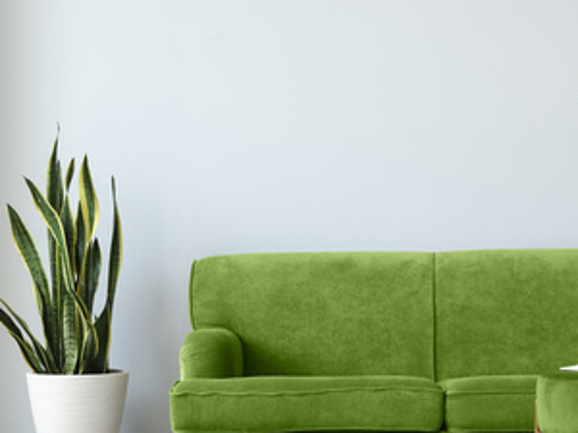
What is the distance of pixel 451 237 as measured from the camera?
5236mm

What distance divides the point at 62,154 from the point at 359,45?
4.22 feet

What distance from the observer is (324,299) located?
497 centimetres

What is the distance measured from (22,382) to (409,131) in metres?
1.88

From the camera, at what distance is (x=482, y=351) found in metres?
4.92

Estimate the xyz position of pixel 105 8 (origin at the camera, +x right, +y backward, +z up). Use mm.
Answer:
(-756, -5316, 854)

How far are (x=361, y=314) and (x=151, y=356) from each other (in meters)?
0.90

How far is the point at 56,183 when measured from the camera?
4912 millimetres

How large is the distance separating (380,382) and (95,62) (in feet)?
6.05

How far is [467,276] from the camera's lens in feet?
16.3

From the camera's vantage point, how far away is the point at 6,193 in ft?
17.4

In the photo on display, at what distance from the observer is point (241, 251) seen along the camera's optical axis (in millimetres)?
5264

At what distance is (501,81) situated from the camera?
5262mm

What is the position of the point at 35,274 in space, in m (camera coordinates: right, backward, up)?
(-0.96, -4.88, -0.22)

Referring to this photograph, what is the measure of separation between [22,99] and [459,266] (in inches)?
74.8

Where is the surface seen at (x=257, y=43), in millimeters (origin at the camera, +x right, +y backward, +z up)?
(-130, -5293, 705)

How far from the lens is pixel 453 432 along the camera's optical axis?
4392 mm

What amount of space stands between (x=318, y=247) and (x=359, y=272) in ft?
1.01
